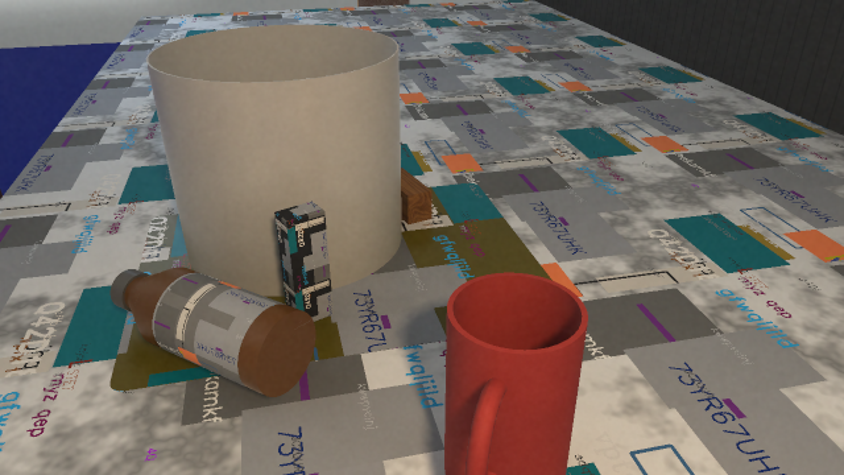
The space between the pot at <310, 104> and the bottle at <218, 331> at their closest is 38 millimetres.
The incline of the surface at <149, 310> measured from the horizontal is 59 degrees.
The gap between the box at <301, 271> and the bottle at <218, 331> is 25 millimetres.
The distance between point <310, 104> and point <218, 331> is 169 millimetres.
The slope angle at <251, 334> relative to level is 37 degrees.
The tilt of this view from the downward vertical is 61 degrees.
